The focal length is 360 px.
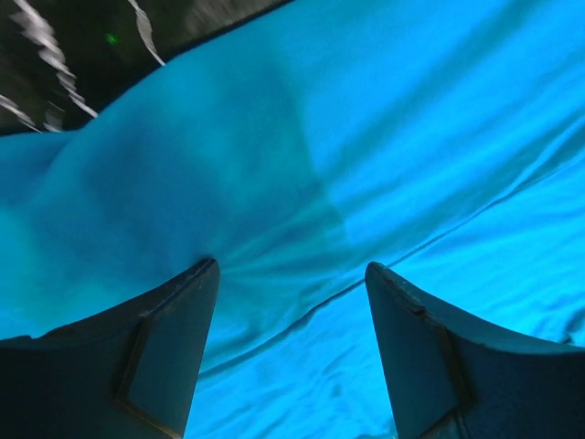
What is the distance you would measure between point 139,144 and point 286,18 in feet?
0.20

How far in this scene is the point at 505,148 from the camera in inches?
6.60

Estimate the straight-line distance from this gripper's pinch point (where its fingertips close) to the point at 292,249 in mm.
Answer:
10

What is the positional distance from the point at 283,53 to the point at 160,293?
8.3cm

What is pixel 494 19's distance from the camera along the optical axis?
0.444 ft

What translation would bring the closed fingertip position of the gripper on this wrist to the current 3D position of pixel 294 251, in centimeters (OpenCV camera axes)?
(0.2, -0.7, 0.7)

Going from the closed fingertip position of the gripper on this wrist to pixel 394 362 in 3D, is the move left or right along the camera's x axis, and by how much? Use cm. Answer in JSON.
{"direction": "right", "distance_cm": 3.3}

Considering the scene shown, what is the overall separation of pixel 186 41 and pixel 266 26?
2.5 centimetres

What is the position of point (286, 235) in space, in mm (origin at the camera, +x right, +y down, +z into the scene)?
(-3, 5, 149)

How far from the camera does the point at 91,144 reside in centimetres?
10.8

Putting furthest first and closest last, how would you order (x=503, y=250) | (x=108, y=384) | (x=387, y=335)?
(x=503, y=250), (x=387, y=335), (x=108, y=384)

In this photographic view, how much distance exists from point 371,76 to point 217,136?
0.06m

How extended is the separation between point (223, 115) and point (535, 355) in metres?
0.10

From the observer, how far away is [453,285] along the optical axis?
0.702 feet

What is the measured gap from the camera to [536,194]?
19.7cm

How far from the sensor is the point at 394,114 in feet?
0.45

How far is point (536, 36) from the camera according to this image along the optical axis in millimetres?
144

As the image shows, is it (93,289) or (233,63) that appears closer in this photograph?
(233,63)

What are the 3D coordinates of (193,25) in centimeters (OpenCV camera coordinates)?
(-3.0, -5.9, 10.6)

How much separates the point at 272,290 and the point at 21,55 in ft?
0.40

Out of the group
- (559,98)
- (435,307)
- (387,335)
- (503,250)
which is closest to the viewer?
(435,307)

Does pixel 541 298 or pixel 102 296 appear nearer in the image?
pixel 102 296

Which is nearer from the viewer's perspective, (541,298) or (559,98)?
(559,98)

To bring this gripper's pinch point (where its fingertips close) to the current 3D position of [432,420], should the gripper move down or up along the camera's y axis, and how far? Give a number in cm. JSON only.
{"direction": "down", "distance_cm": 2.6}

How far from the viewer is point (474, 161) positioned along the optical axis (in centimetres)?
16.5

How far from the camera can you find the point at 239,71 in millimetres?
112

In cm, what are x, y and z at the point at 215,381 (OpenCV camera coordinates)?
(-4.3, 8.6, 19.2)
